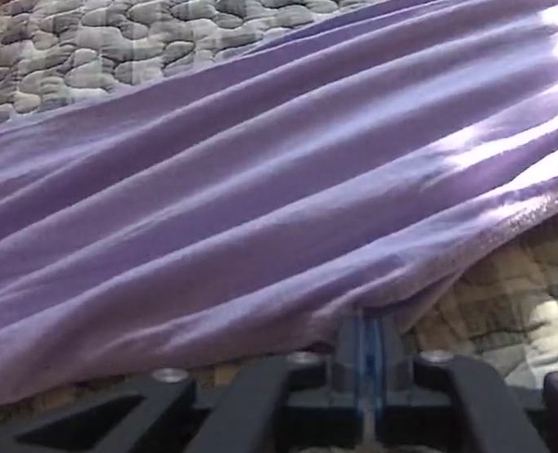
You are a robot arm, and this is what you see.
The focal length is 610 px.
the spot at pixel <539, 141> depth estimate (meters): 0.203
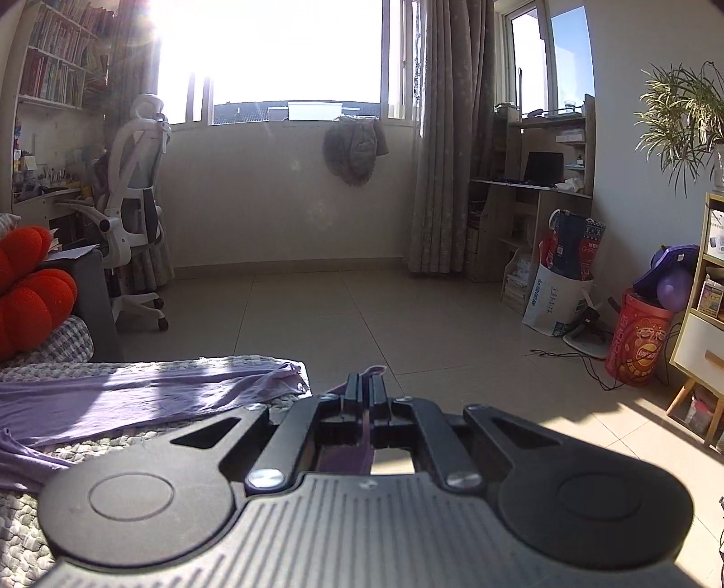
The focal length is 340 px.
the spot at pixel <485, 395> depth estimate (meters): 1.053
